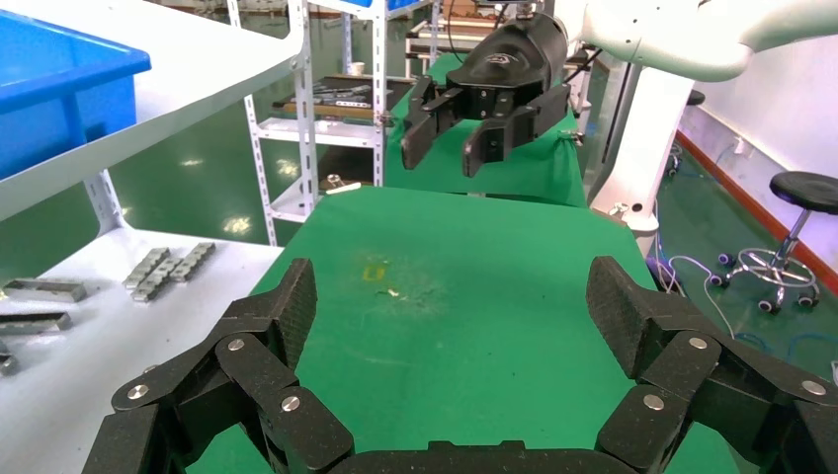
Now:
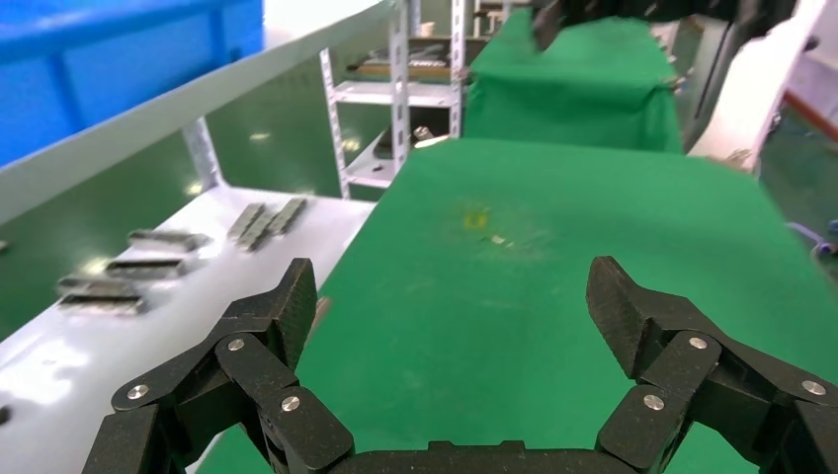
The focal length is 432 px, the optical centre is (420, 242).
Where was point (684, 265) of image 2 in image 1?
[559, 316]
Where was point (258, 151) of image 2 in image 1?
[183, 180]
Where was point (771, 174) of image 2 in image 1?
[673, 211]
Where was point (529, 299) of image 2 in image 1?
[413, 354]
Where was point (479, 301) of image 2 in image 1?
[366, 358]
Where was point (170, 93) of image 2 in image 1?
[11, 177]
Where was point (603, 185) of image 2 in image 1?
[498, 236]
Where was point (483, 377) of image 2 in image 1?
[359, 438]
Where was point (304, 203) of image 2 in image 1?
[213, 248]
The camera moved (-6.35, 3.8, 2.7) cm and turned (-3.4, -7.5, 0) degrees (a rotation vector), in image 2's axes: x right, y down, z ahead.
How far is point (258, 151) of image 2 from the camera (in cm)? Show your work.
Same point in image 1: (183, 180)
Lens distortion: small
Without the rotation = (183, 180) rotated by (3.4, 7.5, 0) degrees = (250, 158)
Parallax in x = 250 − 258 = -8 px, too small to triangulate
Estimated depth ≈ 266.6 cm
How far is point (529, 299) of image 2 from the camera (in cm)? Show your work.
Same point in image 1: (413, 354)
Lens distortion: small
Without the rotation = (413, 354) rotated by (3.4, 7.5, 0) degrees = (469, 328)
Parallax in x = 469 − 529 = -60 px
Pixels from centre = 469 − 420 = 49 px
Depth = (focal length × move right − pixels from centre × move ahead) / parallax = (432 × (-6.35) − 49 × 2.7) / (-60) = (-2743.2 − 132.3) / (-60) = -2875.5 / (-60) = 47.9 cm
